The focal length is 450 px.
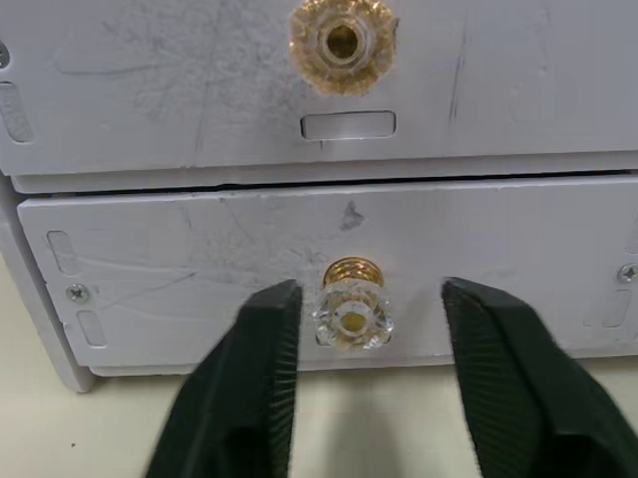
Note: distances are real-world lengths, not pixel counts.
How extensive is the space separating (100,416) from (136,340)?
2.9 cm

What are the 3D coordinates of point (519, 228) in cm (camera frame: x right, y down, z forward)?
(4.6, -0.3, 10.2)

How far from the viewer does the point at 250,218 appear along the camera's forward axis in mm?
104

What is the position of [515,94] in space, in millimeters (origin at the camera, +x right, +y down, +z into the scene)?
(39, -29, 89)

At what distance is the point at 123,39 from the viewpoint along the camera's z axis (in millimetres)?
86

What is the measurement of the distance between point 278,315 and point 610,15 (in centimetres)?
8.2

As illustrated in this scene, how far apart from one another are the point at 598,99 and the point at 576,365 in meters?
0.056

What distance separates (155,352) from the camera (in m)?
0.122

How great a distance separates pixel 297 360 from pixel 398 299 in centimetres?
4.0

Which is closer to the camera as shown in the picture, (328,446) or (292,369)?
(292,369)

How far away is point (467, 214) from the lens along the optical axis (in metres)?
0.101

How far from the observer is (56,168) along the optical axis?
0.097 metres

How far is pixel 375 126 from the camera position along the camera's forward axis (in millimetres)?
92

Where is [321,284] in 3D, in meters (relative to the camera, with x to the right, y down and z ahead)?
(0.000, 0.011, 0.109)

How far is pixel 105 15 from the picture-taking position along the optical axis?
83 millimetres

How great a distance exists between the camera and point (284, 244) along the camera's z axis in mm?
106

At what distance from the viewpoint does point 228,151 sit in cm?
9.6

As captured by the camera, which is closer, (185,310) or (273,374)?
(273,374)

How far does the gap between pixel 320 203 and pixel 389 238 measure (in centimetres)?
1.8

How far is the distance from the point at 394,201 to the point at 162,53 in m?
0.056

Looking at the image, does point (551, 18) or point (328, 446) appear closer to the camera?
point (551, 18)
